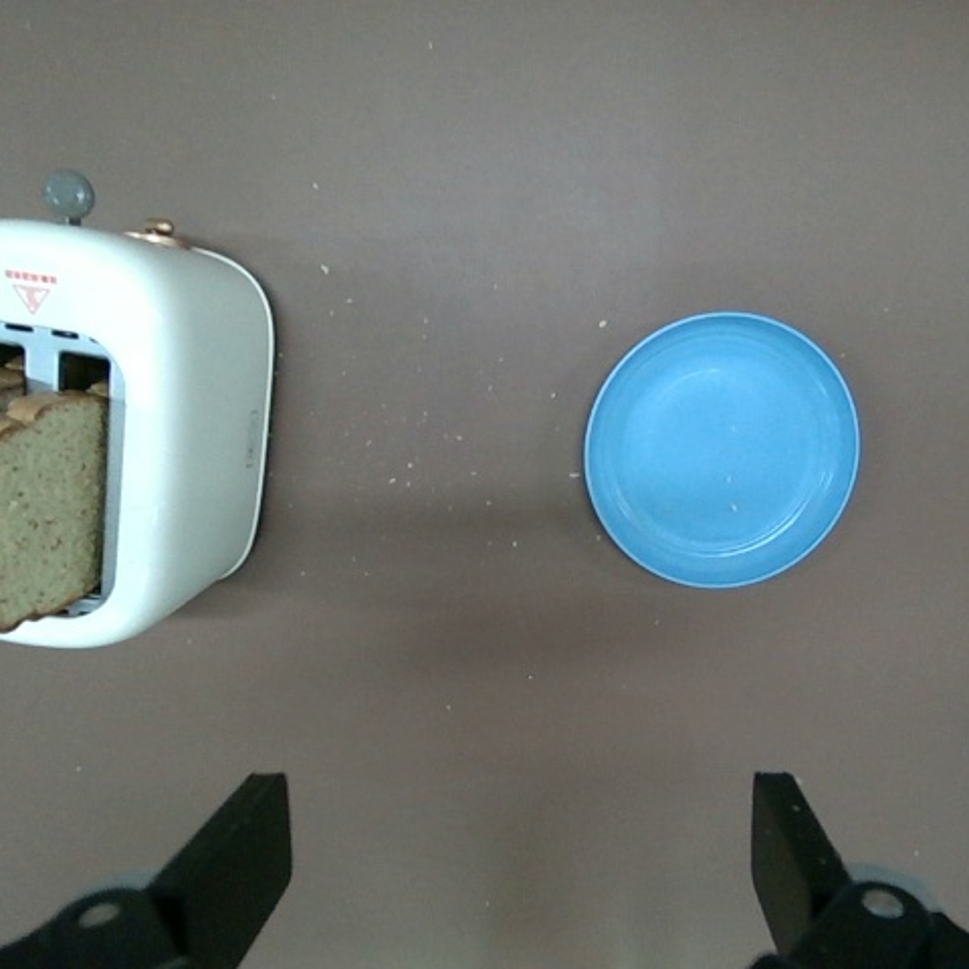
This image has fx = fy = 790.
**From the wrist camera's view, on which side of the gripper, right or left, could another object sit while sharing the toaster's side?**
Left

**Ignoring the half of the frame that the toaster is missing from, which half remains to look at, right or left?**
Left

